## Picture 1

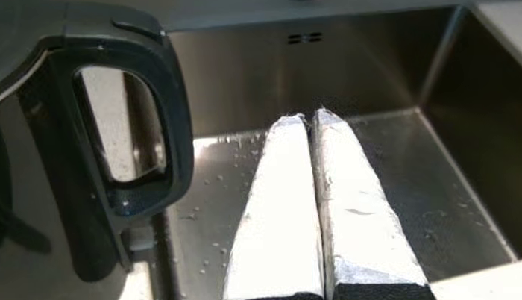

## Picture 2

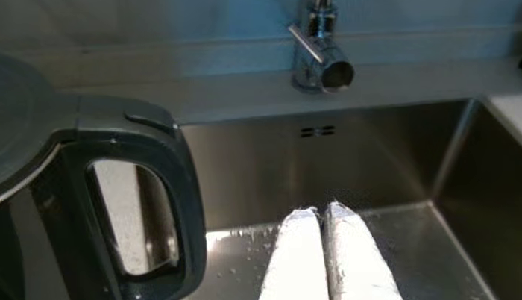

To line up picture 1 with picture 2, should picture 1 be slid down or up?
Down.
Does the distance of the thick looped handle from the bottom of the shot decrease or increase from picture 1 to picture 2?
Decrease.
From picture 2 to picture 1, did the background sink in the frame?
No.
